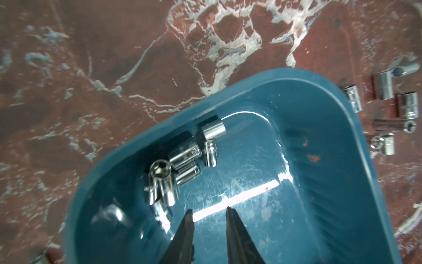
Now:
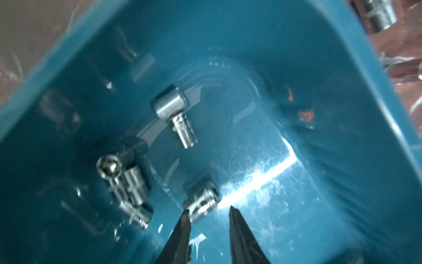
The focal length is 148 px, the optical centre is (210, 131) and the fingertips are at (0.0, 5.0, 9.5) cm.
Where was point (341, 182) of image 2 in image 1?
[324, 208]
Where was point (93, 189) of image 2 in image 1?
[133, 187]
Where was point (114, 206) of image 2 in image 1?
[143, 204]
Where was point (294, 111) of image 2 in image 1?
[304, 153]
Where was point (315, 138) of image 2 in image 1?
[313, 173]
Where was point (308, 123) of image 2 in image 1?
[312, 162]
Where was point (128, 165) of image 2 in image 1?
[172, 169]
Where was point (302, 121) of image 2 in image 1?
[308, 160]
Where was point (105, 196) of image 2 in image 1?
[138, 195]
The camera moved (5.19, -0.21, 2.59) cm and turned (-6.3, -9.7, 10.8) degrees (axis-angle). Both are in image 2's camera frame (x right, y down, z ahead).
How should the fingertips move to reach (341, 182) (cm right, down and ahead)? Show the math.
In image 1: (324, 208)
Lens distortion: small
Corrected for the turn = (324, 208) rotated by (6.3, 9.7, -10.8) degrees = (377, 172)
Shift in x = 377 - 341 = 36 px
Pixels from centre = 377 - 210 = 167 px
Depth = (focal length * move right - pixels from centre * move ahead) / shift = (148 * 5.19 - 167 * 2.59) / 36 = (768.12 - 432.53) / 36 = 335.59 / 36 = 9.3 cm
Right of the camera ≈ 8.2 cm
Down from the camera ≈ 3.0 cm
From the fingertips = (right, down, depth) - fingertips = (8.2, 3.0, 9.3) - (0.0, 5.0, 9.5) = (8.2, -2.0, -0.2) cm
Would the fingertips close on that exact spot? no
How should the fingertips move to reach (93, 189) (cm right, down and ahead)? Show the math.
In image 1: (133, 187)
Lens distortion: small
Corrected for the turn = (133, 187) rotated by (6.3, 9.7, -10.8) degrees = (174, 176)
Shift in x = 174 - 93 = 81 px
Pixels from centre = 174 - 210 = -36 px
Depth = (focal length * move right - pixels from centre * move ahead) / shift = (148 * 5.19 - (-36) * 2.59) / 81 = (768.12 - (-93.24)) / 81 = 861.36 / 81 = 10.6 cm
Right of the camera ≈ -8.5 cm
Down from the camera ≈ 3.9 cm
From the fingertips = (right, down, depth) - fingertips = (-8.5, 3.9, 10.6) - (0.0, 5.0, 9.5) = (-8.5, -1.1, 1.1) cm
Would the fingertips close on that exact spot? no
